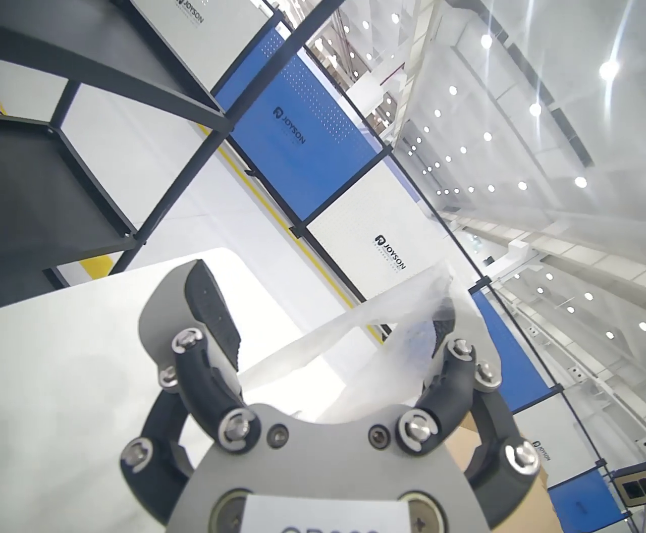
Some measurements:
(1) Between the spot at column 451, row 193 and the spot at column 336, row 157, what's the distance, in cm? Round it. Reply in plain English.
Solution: Measured point to point, the spot at column 451, row 193 and the spot at column 336, row 157 are 641 centimeters apart.
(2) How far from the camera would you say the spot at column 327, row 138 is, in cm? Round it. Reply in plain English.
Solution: The camera sees the spot at column 327, row 138 at a depth of 208 centimeters.
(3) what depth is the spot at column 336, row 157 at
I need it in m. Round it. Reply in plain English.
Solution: In camera coordinates, the spot at column 336, row 157 has a depth of 2.11 meters.
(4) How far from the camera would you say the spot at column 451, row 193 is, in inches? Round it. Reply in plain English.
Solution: Along the camera's viewing axis, the spot at column 451, row 193 is 286 inches out.
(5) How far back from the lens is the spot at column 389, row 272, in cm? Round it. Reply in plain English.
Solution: Seen from the camera, the spot at column 389, row 272 lies at a depth of 234 centimeters.
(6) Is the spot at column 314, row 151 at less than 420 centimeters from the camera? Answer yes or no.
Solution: yes
